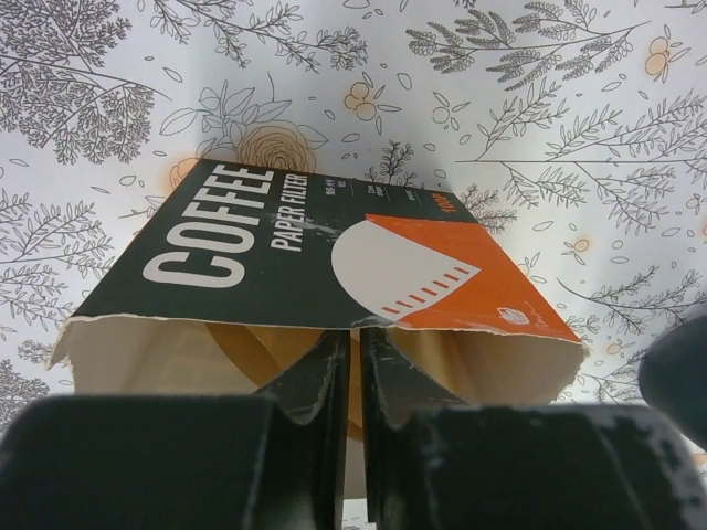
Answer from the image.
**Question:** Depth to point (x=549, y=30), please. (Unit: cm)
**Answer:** 19.7 cm

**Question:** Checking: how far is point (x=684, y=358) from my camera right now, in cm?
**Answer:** 27.5 cm

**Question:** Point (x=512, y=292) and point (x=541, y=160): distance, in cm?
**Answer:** 11.5 cm

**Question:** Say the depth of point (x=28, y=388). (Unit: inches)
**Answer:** 10.5 in

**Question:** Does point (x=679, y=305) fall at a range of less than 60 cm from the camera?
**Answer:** yes

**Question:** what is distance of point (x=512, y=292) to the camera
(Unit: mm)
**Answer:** 142 mm

